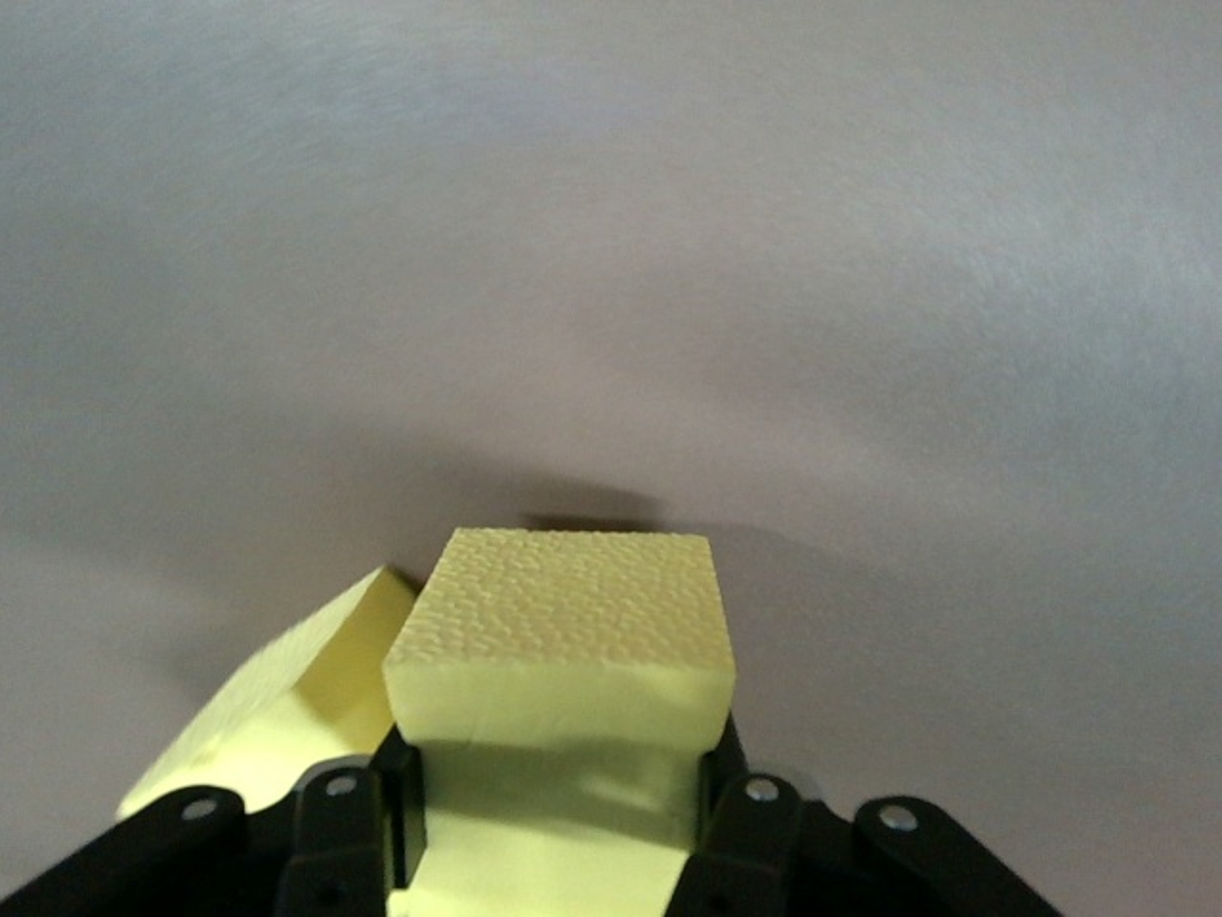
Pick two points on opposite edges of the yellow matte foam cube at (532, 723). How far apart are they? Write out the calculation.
Actual span ≈ 5.6 cm
Endpoints: (398, 723), (724, 723)
Span in pixels = 724 − 398 = 326 px
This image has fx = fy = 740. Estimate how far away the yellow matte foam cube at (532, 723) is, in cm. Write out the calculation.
Distance from the camera = focal length × actual span ÷ span in pixels = 740 × 5.6 ÷ 326 = 12.7 cm
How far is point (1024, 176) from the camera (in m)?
0.166
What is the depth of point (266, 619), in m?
0.218
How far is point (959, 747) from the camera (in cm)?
21.9
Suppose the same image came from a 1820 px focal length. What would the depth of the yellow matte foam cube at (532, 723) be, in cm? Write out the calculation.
Distance from the camera = focal length × actual span ÷ span in pixels = 1820 × 5.6 ÷ 326 = 31.3 cm
